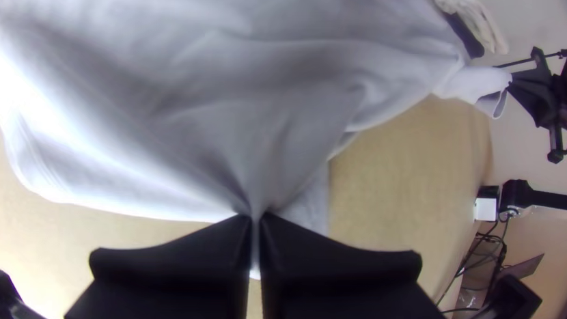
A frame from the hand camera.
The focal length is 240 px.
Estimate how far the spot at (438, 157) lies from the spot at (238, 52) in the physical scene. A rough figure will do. 0.29 m
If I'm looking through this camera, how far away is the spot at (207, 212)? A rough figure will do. 0.13 m
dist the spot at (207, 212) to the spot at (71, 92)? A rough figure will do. 0.11 m
